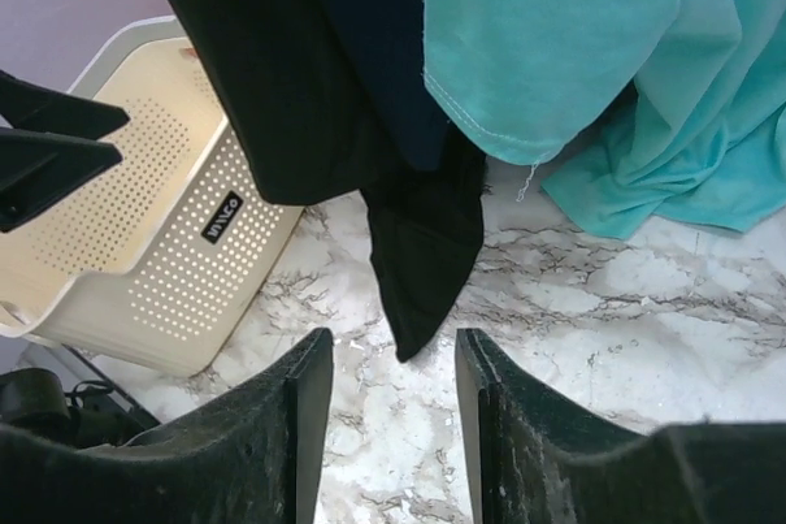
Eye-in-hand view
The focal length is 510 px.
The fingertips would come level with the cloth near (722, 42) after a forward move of 18.1cm.
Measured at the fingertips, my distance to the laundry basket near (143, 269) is 41.0cm.
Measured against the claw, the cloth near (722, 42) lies right.
